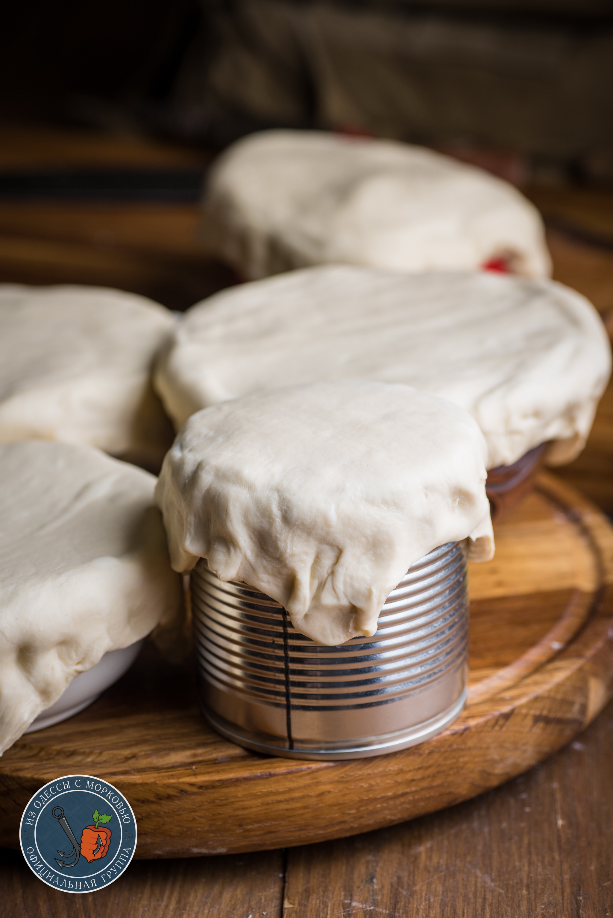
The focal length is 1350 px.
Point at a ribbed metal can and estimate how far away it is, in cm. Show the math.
Location: (334, 680)
Edge pixels: (199, 680), (466, 656)
Span in pixels = sqrt((466 - 199)**2 + (680 - 656)**2) = 268 px
Physical span ~ 7.3 cm
Depth = focal length * physical span / span in pixels = 1350 * 7.3 / 268 = 36.8 cm
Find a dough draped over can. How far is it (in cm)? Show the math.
Location: (324, 495)
Edge pixels: (162, 509), (484, 484)
Span in pixels = sqrt((484 - 162)**2 + (509 - 484)**2) = 323 px
Physical span ~ 8.3 cm
Depth = focal length * physical span / span in pixels = 1350 * 8.3 / 323 = 34.7 cm
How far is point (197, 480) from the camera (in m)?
0.353
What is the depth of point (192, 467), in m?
0.358
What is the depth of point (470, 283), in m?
0.520
